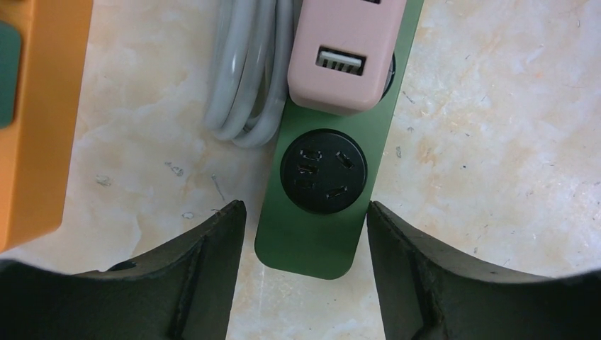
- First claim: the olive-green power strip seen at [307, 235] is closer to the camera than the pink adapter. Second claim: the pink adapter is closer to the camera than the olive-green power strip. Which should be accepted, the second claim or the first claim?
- the second claim
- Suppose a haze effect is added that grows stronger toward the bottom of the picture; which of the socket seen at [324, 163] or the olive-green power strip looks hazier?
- the olive-green power strip
